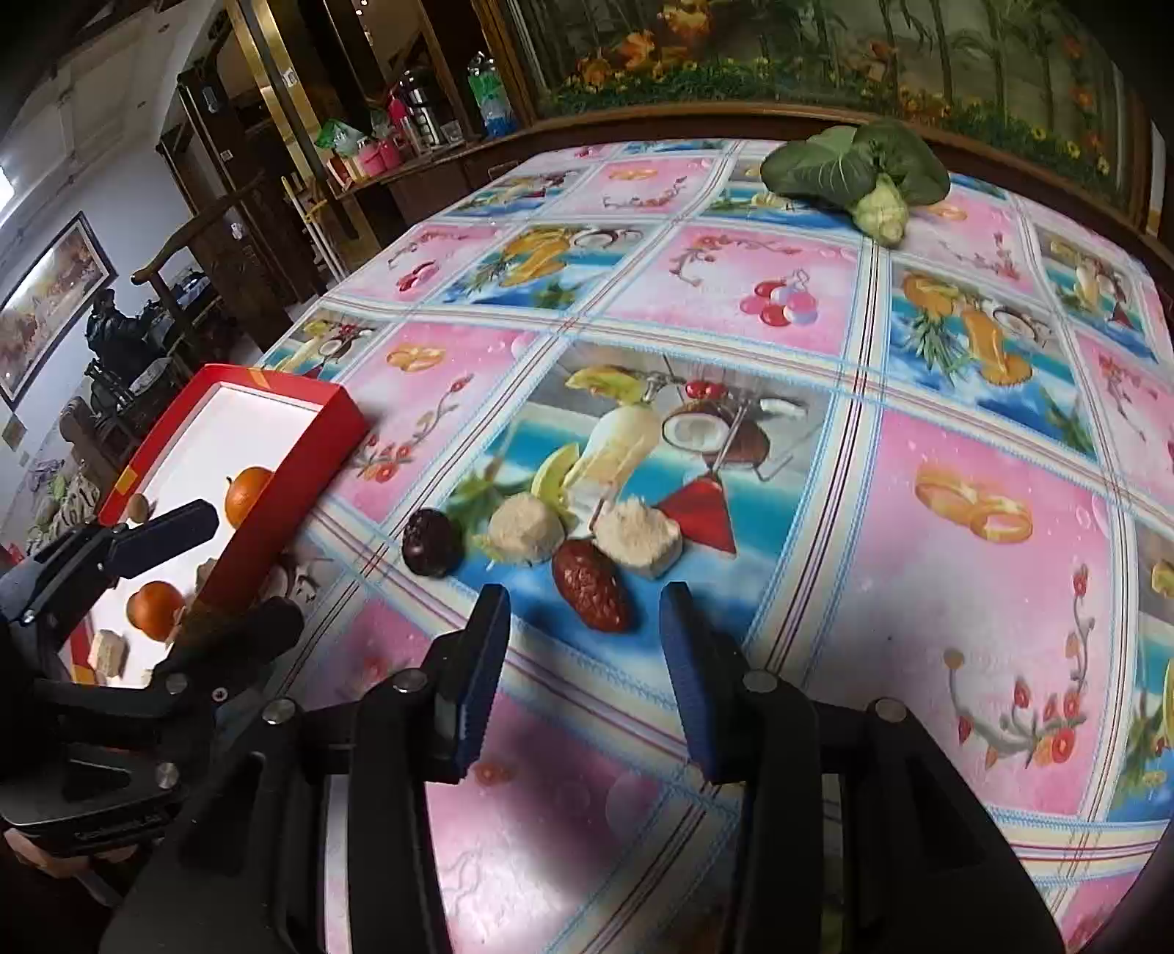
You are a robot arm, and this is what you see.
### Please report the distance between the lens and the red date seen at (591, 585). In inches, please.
4.9 in

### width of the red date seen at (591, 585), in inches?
0.7 in

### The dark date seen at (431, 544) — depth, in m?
0.146 m

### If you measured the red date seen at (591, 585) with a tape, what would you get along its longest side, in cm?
3.2 cm

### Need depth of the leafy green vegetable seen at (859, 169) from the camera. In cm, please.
19.9 cm

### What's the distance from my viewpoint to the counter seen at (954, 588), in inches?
4.0 in

